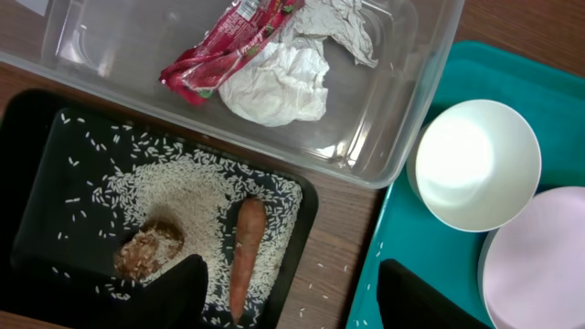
fingertip move to the red wrapper:
Left by 4 cm / up by 7 cm / forward by 22 cm.
end effector tip to the carrot-like stick distance:
18 cm.
the white bowl at x=476, y=160 lateral side vs the fingertips:
Right.
the pink plate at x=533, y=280 in-plane fingertip correction:
Right by 27 cm / down by 18 cm.
the pink plate axial distance ahead of gripper:
17 cm.
